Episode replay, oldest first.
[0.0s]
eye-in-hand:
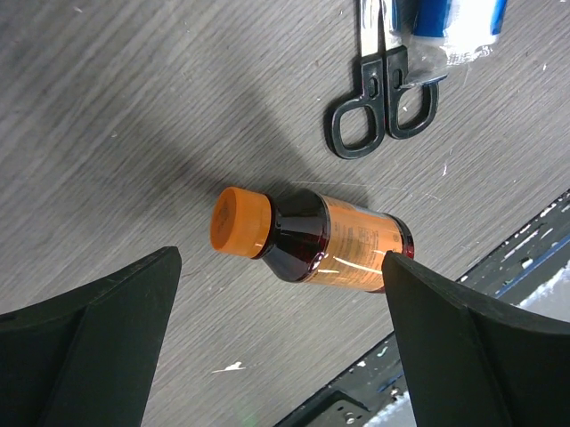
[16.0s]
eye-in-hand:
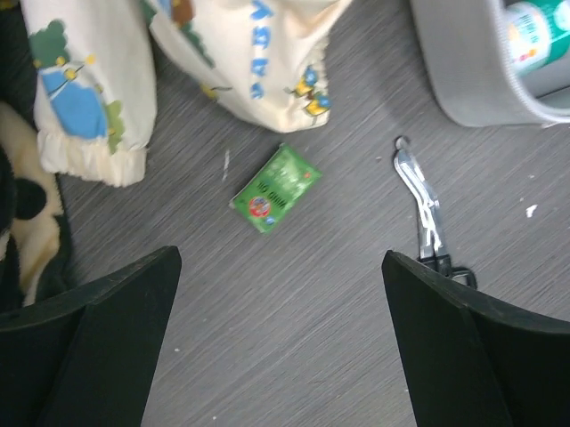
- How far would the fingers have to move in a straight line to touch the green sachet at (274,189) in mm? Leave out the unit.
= 102
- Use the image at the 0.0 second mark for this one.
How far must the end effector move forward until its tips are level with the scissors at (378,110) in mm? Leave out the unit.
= 65
